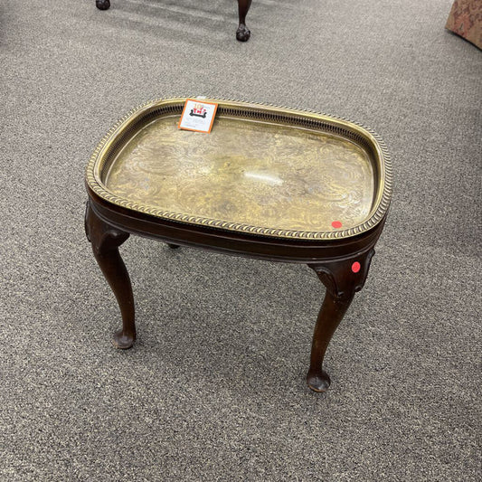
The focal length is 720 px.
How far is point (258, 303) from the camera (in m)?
1.708
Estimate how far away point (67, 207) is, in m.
1.934
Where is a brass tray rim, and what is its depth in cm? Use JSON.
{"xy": [240, 226], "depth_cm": 128.9}
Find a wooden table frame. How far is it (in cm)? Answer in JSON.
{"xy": [259, 247], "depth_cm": 131.0}
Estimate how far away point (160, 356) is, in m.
1.587
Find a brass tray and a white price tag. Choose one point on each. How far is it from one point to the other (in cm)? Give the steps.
Brass tray: at (246, 169), depth ≈ 148.1 cm
White price tag: at (198, 116), depth ≈ 158.8 cm
Gap across the image ≈ 16.6 cm
Depth gap = 158.8 − 148.1 = 10.7 cm
Total distance = √(gap across the image² + depth gap²) = √(16.6² + 10.7²) = 19.7 cm
